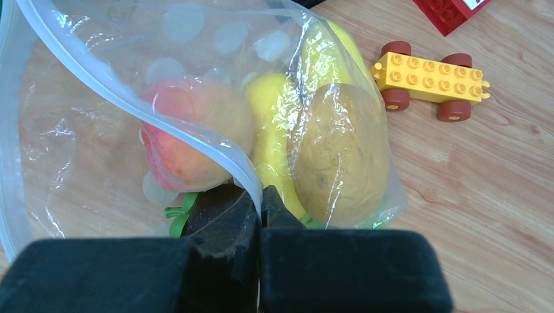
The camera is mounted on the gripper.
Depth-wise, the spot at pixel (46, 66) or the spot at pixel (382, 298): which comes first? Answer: The spot at pixel (382, 298).
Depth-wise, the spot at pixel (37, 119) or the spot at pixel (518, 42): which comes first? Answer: The spot at pixel (37, 119).
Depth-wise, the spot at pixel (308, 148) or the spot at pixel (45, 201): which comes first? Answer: The spot at pixel (308, 148).
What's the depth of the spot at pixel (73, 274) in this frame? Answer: Around 3.1 centimetres.
